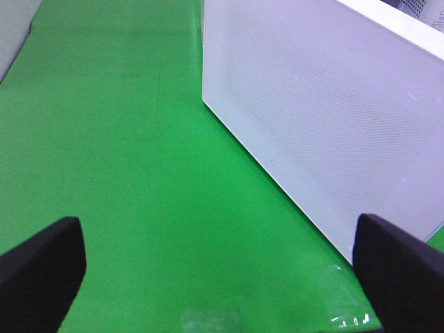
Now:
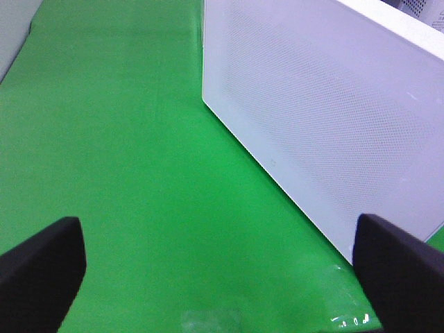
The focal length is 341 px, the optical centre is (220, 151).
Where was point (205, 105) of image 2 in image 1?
[205, 105]
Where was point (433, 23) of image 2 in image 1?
[433, 23]
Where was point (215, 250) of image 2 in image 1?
[215, 250]
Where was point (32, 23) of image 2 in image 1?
[32, 23]
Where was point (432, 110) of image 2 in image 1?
[432, 110]
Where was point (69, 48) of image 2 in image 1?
[69, 48]
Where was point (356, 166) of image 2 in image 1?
[356, 167]
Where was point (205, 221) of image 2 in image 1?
[205, 221]
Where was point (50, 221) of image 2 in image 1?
[50, 222]
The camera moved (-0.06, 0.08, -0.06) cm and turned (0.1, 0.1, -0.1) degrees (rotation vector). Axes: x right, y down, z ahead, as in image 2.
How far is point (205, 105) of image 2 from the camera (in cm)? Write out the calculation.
Same point in image 1: (205, 105)
Lens distortion: small
Without the rotation = (205, 105) rotated by (-0.1, -0.1, 0.1) degrees = (204, 106)
Shift in x = 204 - 205 = -1 px, too small to triangulate
Estimated depth ≈ 56.0 cm
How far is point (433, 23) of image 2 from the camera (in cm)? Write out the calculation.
Same point in image 1: (433, 23)
Lens distortion: small
Without the rotation = (433, 23) rotated by (-0.1, -0.1, 0.1) degrees = (432, 24)
Shift in x = 432 - 433 = -1 px, too small to triangulate
Estimated depth ≈ 44.8 cm
